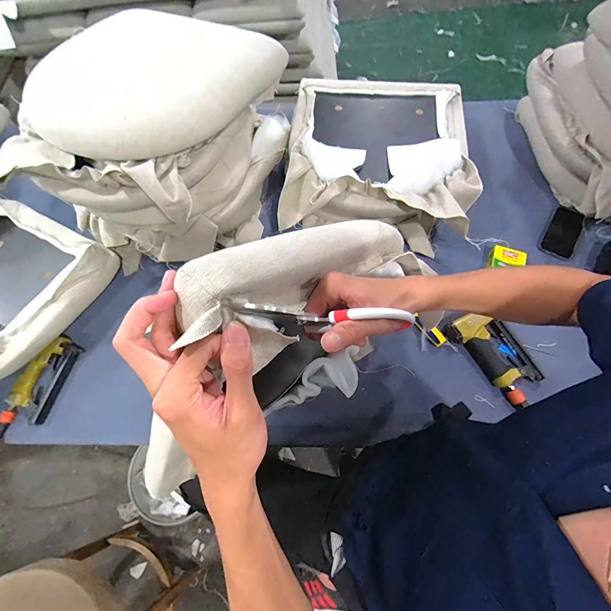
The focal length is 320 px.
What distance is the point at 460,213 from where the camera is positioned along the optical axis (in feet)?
2.201

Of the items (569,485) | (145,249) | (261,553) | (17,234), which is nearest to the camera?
(569,485)

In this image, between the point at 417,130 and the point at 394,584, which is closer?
the point at 394,584

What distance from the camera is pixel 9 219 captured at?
873 mm

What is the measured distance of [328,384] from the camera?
0.653 meters

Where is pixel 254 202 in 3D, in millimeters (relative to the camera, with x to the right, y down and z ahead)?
(-149, -303, 926)

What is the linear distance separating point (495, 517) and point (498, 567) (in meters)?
0.037

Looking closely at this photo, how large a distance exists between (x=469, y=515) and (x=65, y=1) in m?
1.809

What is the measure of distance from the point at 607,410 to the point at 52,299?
3.000 ft

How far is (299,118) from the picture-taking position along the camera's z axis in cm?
87.1

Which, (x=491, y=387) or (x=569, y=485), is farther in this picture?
(x=491, y=387)

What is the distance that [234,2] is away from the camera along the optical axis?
1.099 meters

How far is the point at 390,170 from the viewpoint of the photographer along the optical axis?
0.760 m

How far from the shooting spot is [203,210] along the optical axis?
28.29 inches

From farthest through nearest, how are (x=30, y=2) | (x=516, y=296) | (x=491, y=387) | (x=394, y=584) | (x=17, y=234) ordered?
(x=30, y=2) > (x=17, y=234) > (x=491, y=387) > (x=516, y=296) > (x=394, y=584)

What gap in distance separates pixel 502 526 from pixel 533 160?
1.062 metres

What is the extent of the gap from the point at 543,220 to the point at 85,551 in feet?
5.554

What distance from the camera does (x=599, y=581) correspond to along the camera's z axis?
169 millimetres

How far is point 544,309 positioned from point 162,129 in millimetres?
645

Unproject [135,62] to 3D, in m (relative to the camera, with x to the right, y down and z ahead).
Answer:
(-0.377, -0.538, 0.701)

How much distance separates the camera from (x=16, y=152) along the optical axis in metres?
0.582

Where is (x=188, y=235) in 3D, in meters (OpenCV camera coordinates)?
(-0.273, -0.163, 0.735)

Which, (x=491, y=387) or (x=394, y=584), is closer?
(x=394, y=584)
